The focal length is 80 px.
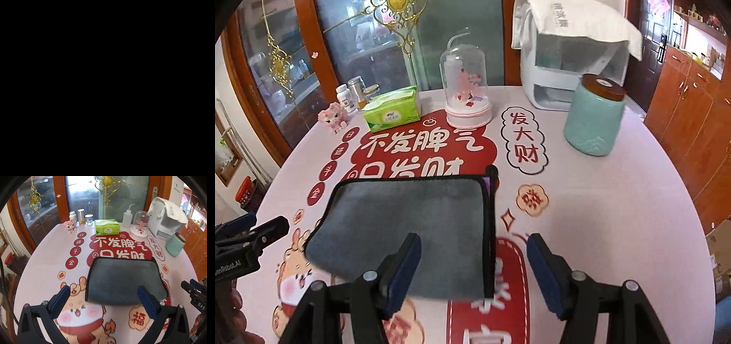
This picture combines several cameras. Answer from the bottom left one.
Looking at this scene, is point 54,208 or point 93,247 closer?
point 93,247

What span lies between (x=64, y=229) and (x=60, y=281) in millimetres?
397

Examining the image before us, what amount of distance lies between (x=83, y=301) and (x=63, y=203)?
0.661m

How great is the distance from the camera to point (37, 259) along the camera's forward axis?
32.4 centimetres

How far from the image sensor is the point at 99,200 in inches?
17.45

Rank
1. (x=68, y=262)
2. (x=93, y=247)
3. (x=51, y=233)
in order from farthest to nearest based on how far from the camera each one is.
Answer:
(x=51, y=233) → (x=93, y=247) → (x=68, y=262)

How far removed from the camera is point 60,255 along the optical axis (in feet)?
1.119

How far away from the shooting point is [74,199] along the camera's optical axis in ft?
1.398

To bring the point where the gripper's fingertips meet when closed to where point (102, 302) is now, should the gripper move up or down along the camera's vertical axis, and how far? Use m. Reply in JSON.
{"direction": "down", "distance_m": 0.077}

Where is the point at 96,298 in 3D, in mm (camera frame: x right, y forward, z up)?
(-19, 212, -101)

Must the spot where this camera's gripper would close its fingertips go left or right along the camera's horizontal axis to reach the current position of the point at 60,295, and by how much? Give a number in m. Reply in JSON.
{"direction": "left", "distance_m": 0.051}

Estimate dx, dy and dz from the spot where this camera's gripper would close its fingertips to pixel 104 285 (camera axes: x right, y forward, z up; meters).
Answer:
(0.005, 0.117, -0.034)

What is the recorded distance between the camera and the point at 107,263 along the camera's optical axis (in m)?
0.305

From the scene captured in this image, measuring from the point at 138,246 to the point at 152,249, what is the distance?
90 millimetres

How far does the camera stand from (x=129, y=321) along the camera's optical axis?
0.189m

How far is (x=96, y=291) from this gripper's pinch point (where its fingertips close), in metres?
0.110

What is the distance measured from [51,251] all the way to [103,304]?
36.6 centimetres

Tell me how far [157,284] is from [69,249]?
421 mm

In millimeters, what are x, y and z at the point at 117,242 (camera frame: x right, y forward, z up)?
(74, 397, 108)

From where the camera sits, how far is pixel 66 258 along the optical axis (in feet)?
1.082

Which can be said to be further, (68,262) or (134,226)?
(134,226)

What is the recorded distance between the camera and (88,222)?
0.503m

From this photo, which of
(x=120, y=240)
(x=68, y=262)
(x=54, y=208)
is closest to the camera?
(x=68, y=262)

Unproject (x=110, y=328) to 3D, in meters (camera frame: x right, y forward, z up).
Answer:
(0.023, 0.177, -0.196)

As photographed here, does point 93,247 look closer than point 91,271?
No

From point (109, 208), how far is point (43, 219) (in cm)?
135.7

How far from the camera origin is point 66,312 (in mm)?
201
